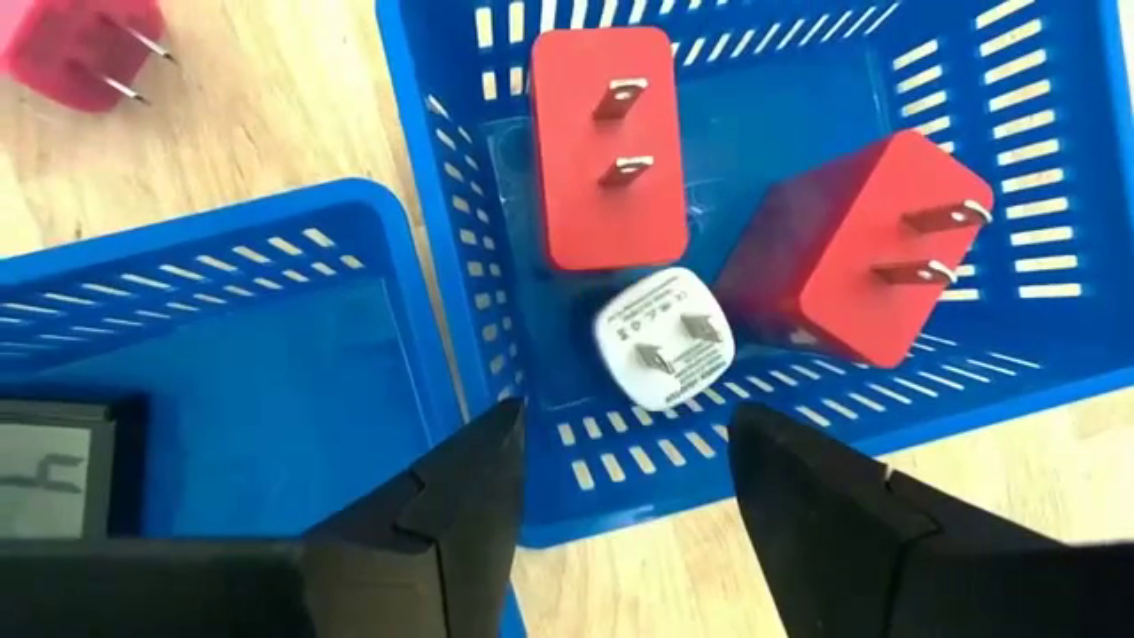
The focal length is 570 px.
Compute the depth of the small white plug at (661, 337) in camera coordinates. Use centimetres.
Looking through the camera, the small white plug at (661, 337) is about 12.6 cm away.
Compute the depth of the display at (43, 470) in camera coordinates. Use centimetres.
Looking through the camera, the display at (43, 470) is about 14.2 cm away.
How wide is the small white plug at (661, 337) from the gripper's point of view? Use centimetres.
The span of the small white plug at (661, 337) from edge to edge is 2.8 cm.
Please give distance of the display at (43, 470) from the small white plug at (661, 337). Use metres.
The 3D distance between the display at (43, 470) and the small white plug at (661, 337) comes to 0.157 m.
